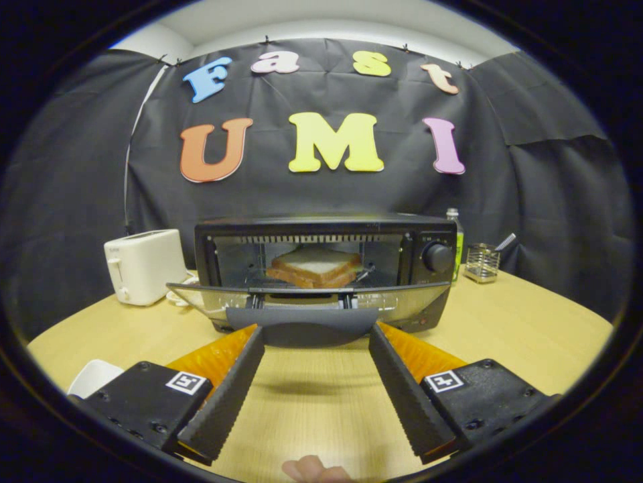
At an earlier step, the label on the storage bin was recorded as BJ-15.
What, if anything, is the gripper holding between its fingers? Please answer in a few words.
Nothing at all.
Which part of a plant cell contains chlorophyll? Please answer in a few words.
The chloroplasts.
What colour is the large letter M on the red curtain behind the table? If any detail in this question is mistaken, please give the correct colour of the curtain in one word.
Black
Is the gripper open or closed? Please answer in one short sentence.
The gripper is open.
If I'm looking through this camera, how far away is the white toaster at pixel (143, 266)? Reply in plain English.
The range from the camera to the white toaster at pixel (143, 266) is 31.5cm.
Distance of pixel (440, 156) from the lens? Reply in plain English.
In camera coordinates, pixel (440, 156) has a depth of 69.7cm.
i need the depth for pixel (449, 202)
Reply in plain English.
Relative to the camera, pixel (449, 202) sits at a depth of 71.5cm.
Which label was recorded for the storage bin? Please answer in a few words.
BJ-15
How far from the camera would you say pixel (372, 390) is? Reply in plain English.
The range from the camera to pixel (372, 390) is 17.1cm.
